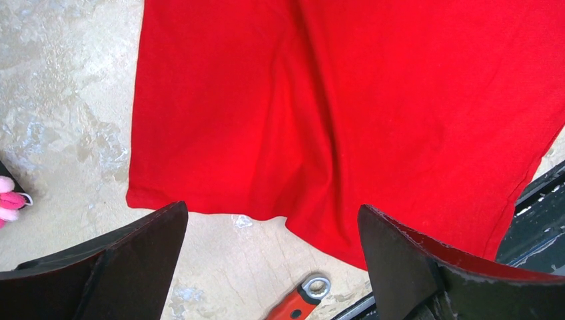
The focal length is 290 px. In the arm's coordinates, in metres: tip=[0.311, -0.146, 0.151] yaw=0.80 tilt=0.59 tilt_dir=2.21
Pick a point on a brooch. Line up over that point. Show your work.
Brooch: pixel (8, 199)
Where the gripper would land: (262, 150)
Gap right in the picture: about -0.220 m
Gap up in the picture: about -0.036 m
Picture right, in the arm's axes = (cos(yaw), sin(yaw)) = (cos(0.80), sin(0.80)) = (0.697, 0.717)
Picture up, in the arm's axes = (-sin(yaw), cos(yaw)) = (-0.717, 0.697)
Move = gap right * picture right + gap up * picture up = -0.220 * (0.697, 0.717) + (-0.036) * (-0.717, 0.697) = (-0.128, -0.183) m
Goal = tip + move = (0.311, -0.146) + (-0.128, -0.183) = (0.183, -0.329) m
Length of the move = sqrt((-0.128)^2 + (-0.183)^2) = 0.223 m
Lined up already (within 0.02 m)? 0.223 >= 0.02, so no
